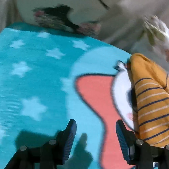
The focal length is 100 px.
Operator: Work out how far the turquoise star blanket seen at (18, 86) is from the surface at (75, 139). In mm, please.
Robot: 180 millimetres
Operator: Give the 3D distance separating the surface at (143, 74) and the surface at (154, 42). In mm, please.
Robot: 171 millimetres
Operator: Check whether the turquoise star blanket seen at (18, 86) lies at a greater depth than the surface at (143, 74).
Robot: no
Operator: Does the surface at (165, 69) fall at a range of less than 600 millimetres from the camera?
Robot: yes
Operator: What's the depth to the surface at (89, 63)? In mm, please.
Robot: 318 millimetres
